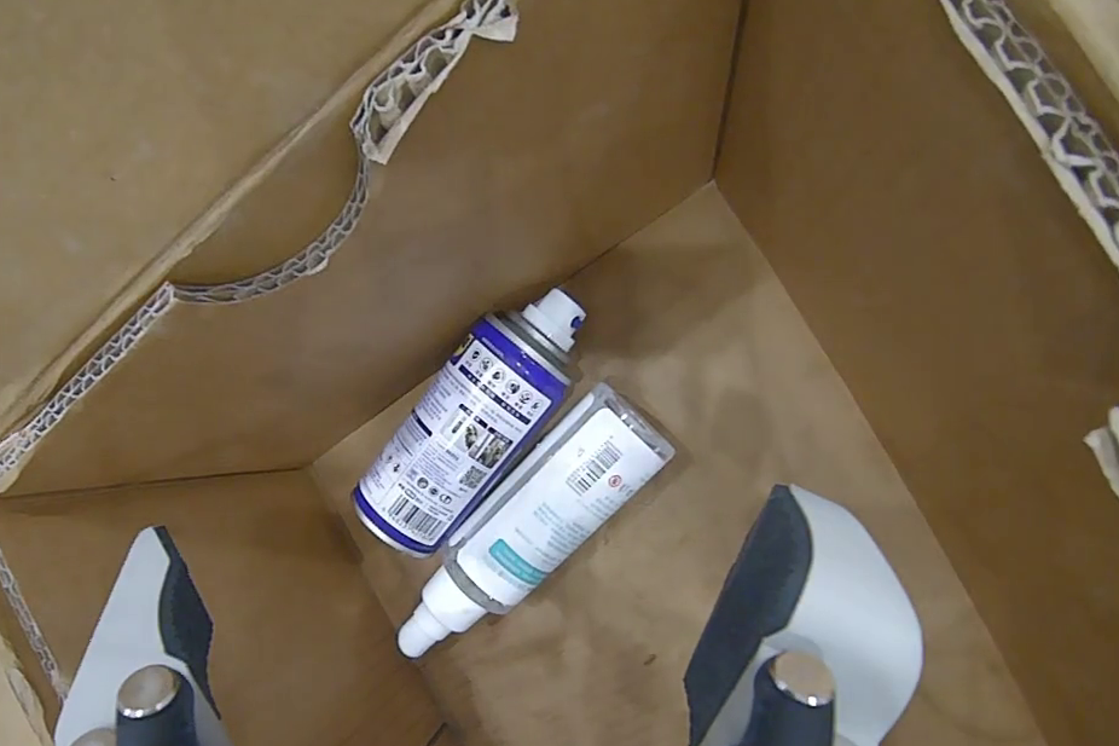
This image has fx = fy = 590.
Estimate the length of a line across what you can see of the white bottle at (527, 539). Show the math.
Real span ≈ 3.7 cm
Endpoints: (488, 500), (555, 567)
Apparent span = √((555 - 488)² + (567 - 500)²) = 95 px
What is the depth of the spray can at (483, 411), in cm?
22.7
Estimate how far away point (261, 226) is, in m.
0.131
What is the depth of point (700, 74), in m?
0.154
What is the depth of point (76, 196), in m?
0.107
